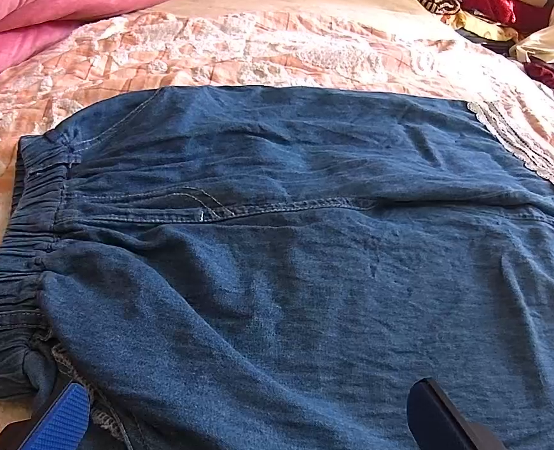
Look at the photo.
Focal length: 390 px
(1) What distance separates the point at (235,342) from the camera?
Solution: approx. 178 mm
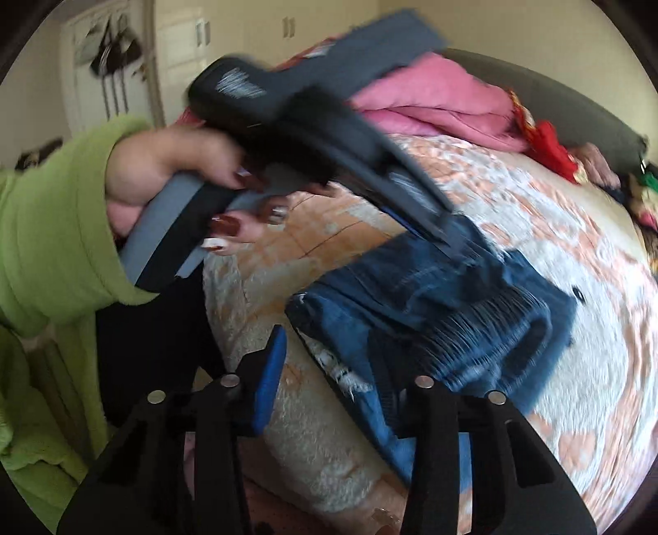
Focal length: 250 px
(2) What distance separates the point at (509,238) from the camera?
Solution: approx. 278 mm
